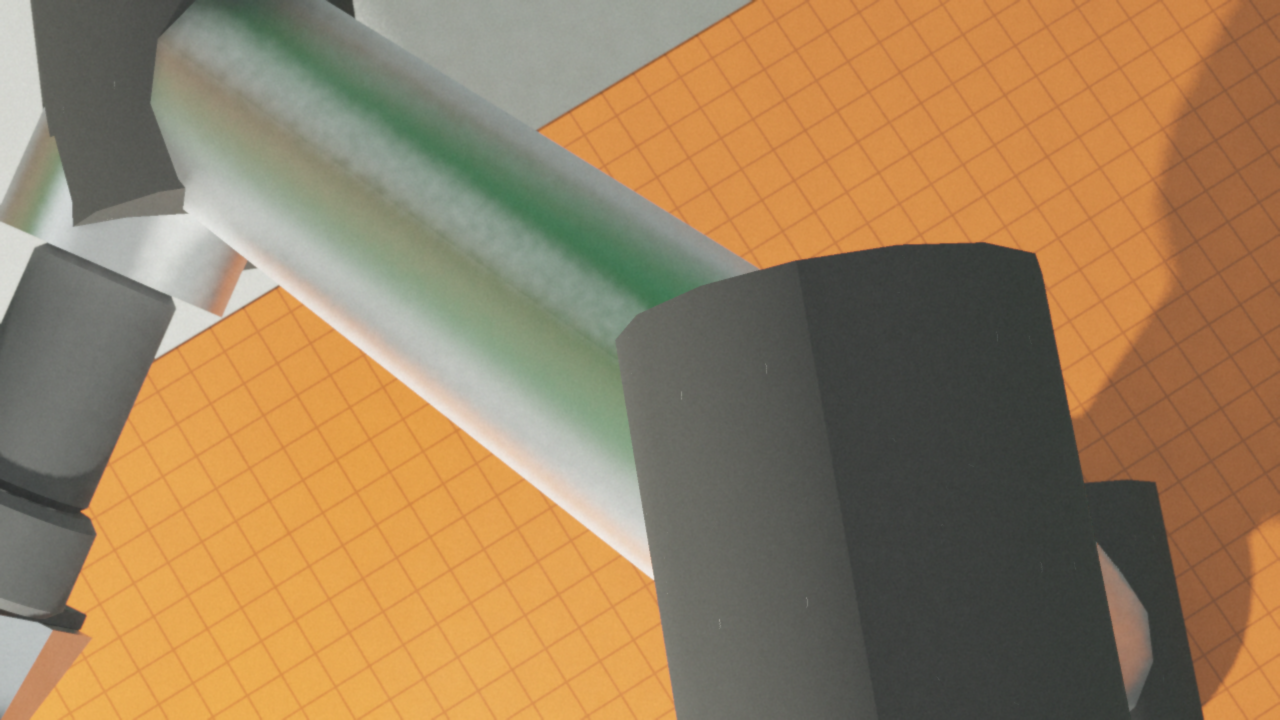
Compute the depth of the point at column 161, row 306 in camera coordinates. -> 32.9 inches
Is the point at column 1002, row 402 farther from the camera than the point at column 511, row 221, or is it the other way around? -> the point at column 511, row 221
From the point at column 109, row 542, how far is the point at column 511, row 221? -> 20.3 inches
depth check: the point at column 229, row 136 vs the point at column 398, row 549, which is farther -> the point at column 398, row 549
